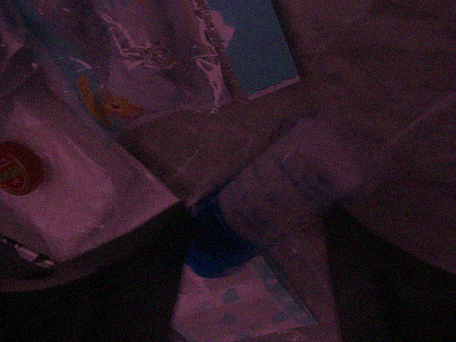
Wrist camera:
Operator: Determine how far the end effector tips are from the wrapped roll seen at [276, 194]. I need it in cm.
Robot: approximately 3.6 cm
